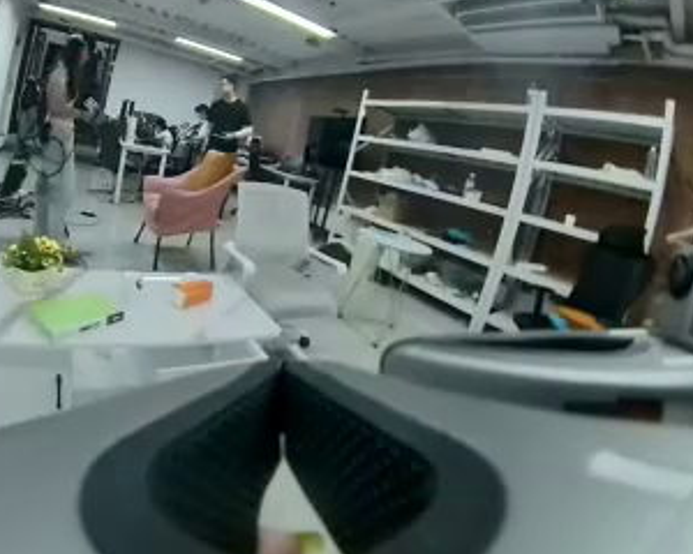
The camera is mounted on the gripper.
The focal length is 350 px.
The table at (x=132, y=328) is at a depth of 0.93 metres.
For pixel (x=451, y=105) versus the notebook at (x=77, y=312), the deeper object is pixel (x=451, y=105).
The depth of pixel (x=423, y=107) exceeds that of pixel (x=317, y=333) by 0.96 metres.
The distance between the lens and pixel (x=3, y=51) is 2.70 metres.
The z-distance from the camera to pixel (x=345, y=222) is 4.34 metres.
